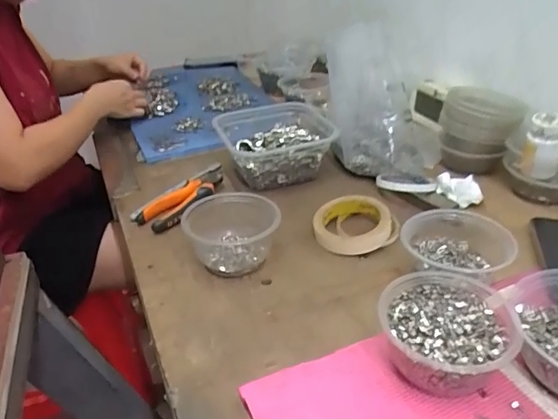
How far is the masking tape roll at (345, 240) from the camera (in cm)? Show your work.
Endpoints: (312, 225), (398, 225)
True span: about 11.4 cm
Span in pixels = 398 - 312 = 86 px
Focal length: about 480 px
Distance from the camera = focal length * true span / span in pixels = 480 * 11.4 / 86 = 63.6 cm
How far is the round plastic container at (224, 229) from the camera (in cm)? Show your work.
Endpoints: (180, 221), (281, 221)
True span: about 12.4 cm
Span in pixels = 281 - 180 = 101 px
Distance from the camera = focal length * true span / span in pixels = 480 * 12.4 / 101 = 58.9 cm
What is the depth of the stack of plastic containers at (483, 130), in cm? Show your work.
Endpoints: (441, 112), (527, 112)
True span: about 13.3 cm
Span in pixels = 527 - 441 = 86 px
Distance from the camera = focal length * true span / span in pixels = 480 * 13.3 / 86 = 74.2 cm
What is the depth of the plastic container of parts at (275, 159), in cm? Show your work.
Endpoints: (216, 132), (338, 132)
True span: about 20.1 cm
Span in pixels = 338 - 216 = 122 px
Distance from the camera = focal length * true span / span in pixels = 480 * 20.1 / 122 = 79.1 cm
